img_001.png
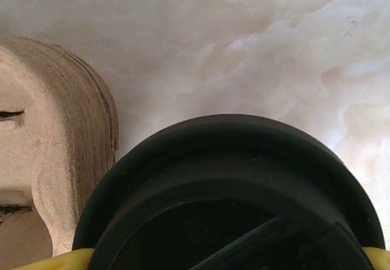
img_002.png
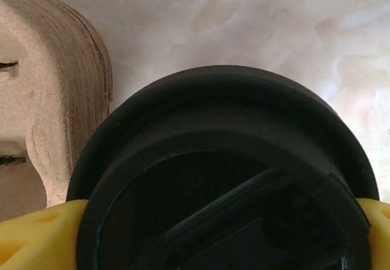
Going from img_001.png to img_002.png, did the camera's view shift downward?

Yes

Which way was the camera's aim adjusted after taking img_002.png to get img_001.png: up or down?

Up

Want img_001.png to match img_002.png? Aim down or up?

Down

